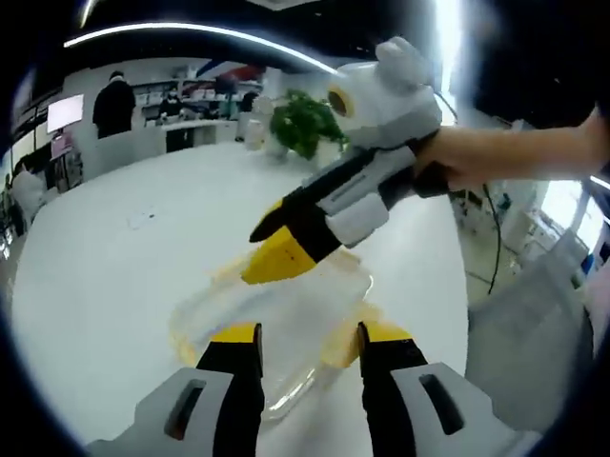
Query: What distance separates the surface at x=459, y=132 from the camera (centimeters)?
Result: Maybe 11.1 centimeters.
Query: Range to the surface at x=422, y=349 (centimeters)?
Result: It's 18.8 centimeters away.
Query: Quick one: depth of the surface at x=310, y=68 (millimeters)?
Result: That's 4374 millimeters.
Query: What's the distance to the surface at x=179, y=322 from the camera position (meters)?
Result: 0.175 meters from the camera.
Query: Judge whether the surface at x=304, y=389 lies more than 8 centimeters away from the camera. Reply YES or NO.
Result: YES
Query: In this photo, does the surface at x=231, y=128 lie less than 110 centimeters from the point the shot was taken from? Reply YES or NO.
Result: NO
